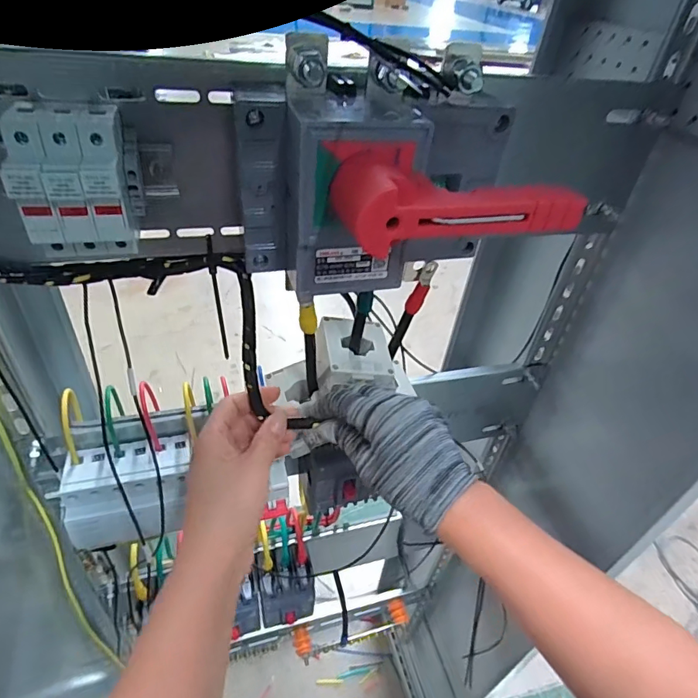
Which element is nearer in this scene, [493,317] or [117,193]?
[117,193]

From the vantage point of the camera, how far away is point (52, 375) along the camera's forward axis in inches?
21.96

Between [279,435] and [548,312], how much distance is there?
0.339 m

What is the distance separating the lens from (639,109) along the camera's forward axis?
0.384 metres

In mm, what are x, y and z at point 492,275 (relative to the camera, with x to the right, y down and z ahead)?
(202, -104, 655)

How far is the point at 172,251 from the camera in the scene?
0.347m

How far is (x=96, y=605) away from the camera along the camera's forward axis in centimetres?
60.2

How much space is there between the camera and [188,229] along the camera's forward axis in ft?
1.121

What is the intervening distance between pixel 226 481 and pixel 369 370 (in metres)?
0.149

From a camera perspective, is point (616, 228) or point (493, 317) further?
point (493, 317)

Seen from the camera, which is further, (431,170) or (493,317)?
(493,317)

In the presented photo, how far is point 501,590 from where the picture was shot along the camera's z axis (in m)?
0.319

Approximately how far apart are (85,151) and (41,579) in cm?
47.8

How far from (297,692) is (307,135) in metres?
1.330

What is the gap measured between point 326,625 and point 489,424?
559mm

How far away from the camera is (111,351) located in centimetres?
64.7

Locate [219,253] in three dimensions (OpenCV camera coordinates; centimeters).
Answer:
(-9.9, -7.3, 35.6)

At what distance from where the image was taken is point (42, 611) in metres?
0.497

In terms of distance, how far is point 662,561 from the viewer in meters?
1.440

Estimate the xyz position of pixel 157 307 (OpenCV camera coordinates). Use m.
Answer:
(-0.293, -0.064, 0.713)

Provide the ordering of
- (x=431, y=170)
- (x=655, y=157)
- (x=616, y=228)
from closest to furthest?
(x=431, y=170) < (x=655, y=157) < (x=616, y=228)

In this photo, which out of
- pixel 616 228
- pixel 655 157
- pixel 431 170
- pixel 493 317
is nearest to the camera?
pixel 431 170

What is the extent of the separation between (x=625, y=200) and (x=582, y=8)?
193mm
